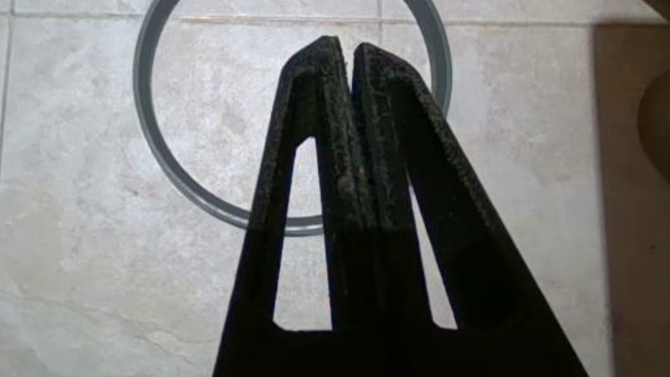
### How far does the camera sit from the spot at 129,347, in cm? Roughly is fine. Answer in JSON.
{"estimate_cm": 64}

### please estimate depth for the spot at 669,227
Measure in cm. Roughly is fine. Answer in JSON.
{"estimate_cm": 68}

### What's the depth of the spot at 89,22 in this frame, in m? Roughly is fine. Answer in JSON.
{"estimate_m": 0.66}

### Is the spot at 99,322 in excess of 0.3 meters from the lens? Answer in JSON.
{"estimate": true}

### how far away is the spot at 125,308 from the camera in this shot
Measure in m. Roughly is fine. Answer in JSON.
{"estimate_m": 0.64}

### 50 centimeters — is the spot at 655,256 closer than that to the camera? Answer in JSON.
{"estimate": false}

